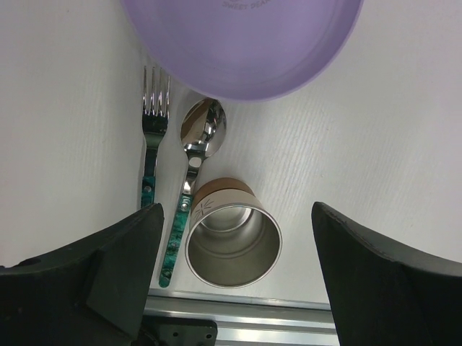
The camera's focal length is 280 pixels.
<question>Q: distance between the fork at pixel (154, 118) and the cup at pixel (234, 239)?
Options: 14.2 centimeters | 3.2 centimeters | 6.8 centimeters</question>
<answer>14.2 centimeters</answer>
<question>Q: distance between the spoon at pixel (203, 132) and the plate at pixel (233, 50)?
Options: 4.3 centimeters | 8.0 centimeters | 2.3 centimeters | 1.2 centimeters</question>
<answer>8.0 centimeters</answer>
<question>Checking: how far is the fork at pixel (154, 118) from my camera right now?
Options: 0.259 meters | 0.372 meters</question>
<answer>0.259 meters</answer>
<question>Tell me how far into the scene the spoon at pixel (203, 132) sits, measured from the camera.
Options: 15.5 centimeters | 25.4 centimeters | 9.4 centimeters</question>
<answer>25.4 centimeters</answer>
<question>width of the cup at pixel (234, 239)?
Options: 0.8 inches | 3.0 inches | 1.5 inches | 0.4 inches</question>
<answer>3.0 inches</answer>
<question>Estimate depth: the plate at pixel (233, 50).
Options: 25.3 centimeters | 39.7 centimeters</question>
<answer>25.3 centimeters</answer>
